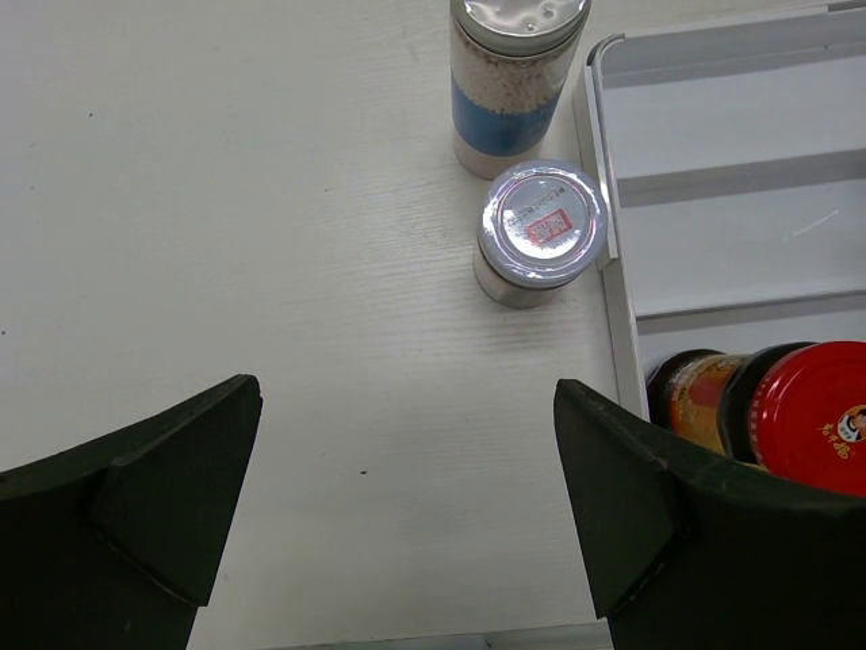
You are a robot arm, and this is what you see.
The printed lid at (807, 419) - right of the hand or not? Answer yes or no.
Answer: yes
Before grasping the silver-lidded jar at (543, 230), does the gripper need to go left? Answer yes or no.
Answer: no
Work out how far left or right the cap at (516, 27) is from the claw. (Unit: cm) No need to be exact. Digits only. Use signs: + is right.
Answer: 4
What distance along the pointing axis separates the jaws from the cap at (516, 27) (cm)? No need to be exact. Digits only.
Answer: 14
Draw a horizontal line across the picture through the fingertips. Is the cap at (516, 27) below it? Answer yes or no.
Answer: no
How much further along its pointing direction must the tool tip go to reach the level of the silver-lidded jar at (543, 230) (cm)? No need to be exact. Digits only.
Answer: 11
